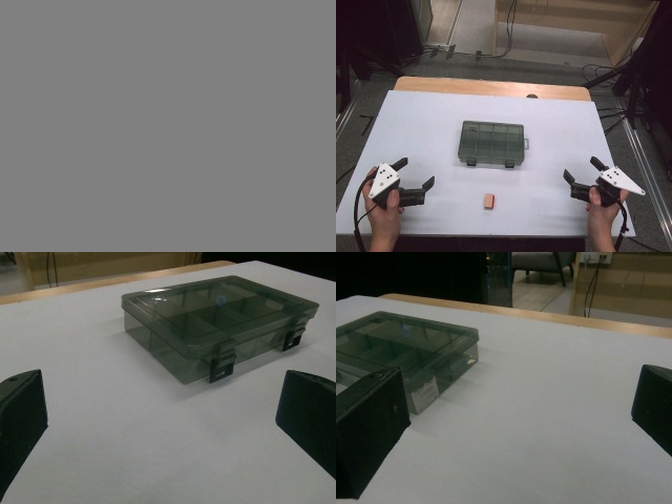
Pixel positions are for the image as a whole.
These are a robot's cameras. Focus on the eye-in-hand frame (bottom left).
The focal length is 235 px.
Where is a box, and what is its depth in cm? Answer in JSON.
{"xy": [218, 320], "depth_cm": 28.6}
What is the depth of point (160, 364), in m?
0.255
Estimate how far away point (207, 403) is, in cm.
21.2
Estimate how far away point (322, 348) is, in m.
0.289
